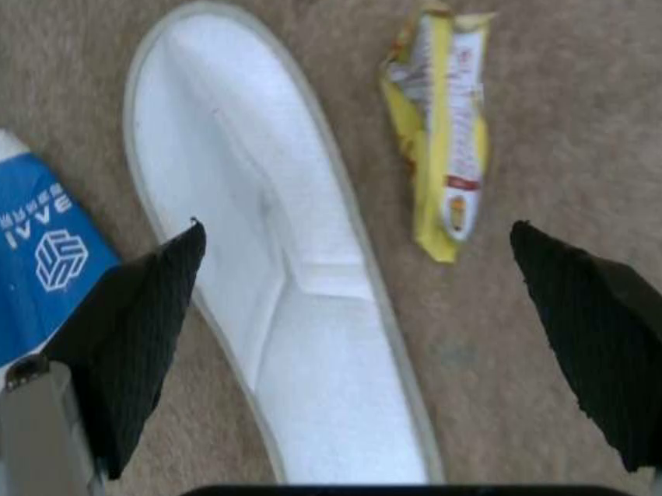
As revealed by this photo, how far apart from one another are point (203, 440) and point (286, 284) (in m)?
0.085

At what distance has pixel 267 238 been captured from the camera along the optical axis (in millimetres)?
202

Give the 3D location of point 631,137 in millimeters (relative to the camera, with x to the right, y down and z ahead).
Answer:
(157, -43, 195)

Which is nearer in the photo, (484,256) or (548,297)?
(548,297)

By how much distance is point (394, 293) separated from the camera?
0.675 feet

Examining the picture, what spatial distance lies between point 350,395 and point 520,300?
0.097m

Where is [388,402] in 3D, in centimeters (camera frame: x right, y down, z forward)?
(3.0, 6.0, 19.5)

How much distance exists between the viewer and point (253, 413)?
21.2 cm

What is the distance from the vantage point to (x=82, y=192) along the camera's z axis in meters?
0.231

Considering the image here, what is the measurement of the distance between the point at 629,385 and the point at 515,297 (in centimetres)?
12.5

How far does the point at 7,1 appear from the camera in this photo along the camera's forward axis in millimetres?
246

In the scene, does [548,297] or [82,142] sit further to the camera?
[82,142]

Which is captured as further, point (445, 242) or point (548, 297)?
point (445, 242)

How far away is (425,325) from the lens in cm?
20.3

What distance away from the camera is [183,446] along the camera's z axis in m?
0.216

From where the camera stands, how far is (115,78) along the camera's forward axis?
0.233 meters

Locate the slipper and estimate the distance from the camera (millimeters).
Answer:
[282,246], 201 millimeters

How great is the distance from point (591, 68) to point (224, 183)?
204mm
